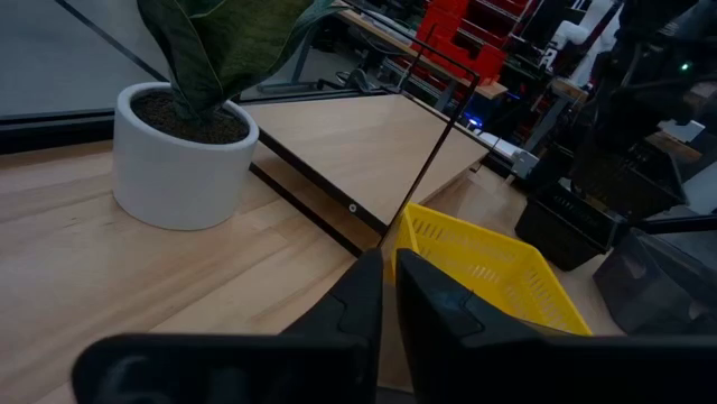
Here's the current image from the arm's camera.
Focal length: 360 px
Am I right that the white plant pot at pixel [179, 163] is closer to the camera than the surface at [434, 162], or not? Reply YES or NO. YES
